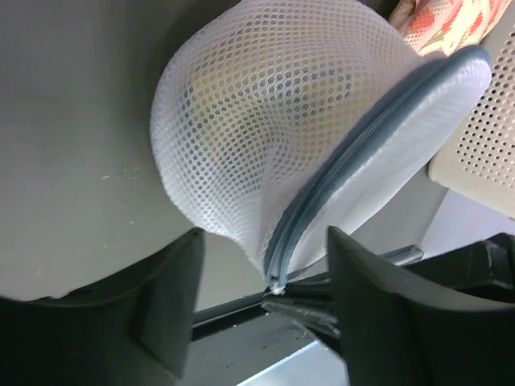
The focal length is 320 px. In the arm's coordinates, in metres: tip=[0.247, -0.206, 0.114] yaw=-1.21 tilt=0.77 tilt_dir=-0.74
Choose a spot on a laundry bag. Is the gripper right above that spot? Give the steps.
Laundry bag: pixel (265, 121)
Spot straight below the gripper: (231, 210)
Offset right in the image ≈ 0.017 m
Offset up in the image ≈ 0.046 m
Image right, in the arm's axes = (cos(yaw), sin(yaw)) = (cos(-1.21), sin(-1.21)) = (0.353, -0.936)
Image up, in the arm's axes = (-sin(yaw), cos(yaw)) = (0.936, 0.353)
Move = offset right × image right + offset up × image up = 0.017 × (0.353, -0.936) + 0.046 × (0.936, 0.353) = (0.049, 0.000) m
Target = tip + move = (0.247, -0.206) + (0.049, 0.000) = (0.296, -0.206) m
Length of the move = √(0.049² + 0.000²) = 0.049 m
Lined up (within 0.02 m)? 0.049 ≥ 0.02, so no
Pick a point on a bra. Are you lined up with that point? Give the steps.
Bra: pixel (211, 84)
Spot straight below the gripper: (231, 210)
Offset right in the image ≈ 0.001 m
Offset up in the image ≈ 0.063 m
Image right, in the arm's axes = (cos(yaw), sin(yaw)) = (cos(-1.21), sin(-1.21)) = (0.353, -0.936)
Image up, in the arm's axes = (-sin(yaw), cos(yaw)) = (0.936, 0.353)
Move = offset right × image right + offset up × image up = 0.001 × (0.353, -0.936) + 0.063 × (0.936, 0.353) = (0.059, 0.021) m
Target = tip + move = (0.247, -0.206) + (0.059, 0.021) = (0.306, -0.185) m
Length of the move = √(0.059² + 0.021²) = 0.063 m
Lined up (within 0.02 m)? 0.063 ≥ 0.02, so no
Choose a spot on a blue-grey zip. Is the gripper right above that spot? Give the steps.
Blue-grey zip: pixel (354, 148)
Spot straight below the gripper: (231, 210)
Offset right in the image ≈ 0.030 m
Offset up in the image ≈ 0.042 m
Image right, in the arm's axes = (cos(yaw), sin(yaw)) = (cos(-1.21), sin(-1.21)) = (0.353, -0.936)
Image up, in the arm's axes = (-sin(yaw), cos(yaw)) = (0.936, 0.353)
Move = offset right × image right + offset up × image up = 0.030 × (0.353, -0.936) + 0.042 × (0.936, 0.353) = (0.050, -0.013) m
Target = tip + move = (0.247, -0.206) + (0.050, -0.013) = (0.297, -0.219) m
Length of the move = √(0.050² + (-0.013)²) = 0.052 m
Lined up (within 0.02 m)? 0.052 ≥ 0.02, so no
